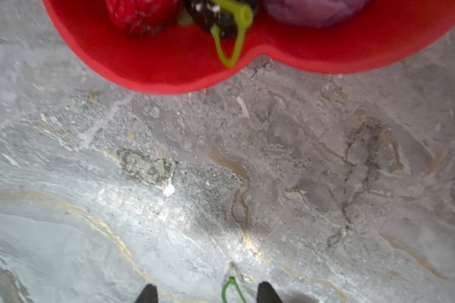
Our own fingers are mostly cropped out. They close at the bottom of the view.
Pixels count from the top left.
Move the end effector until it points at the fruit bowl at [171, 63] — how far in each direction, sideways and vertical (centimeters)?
Jog 1.2 cm to the left and 8.2 cm up.
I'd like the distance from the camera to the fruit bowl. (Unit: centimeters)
Depth: 9.0 cm.
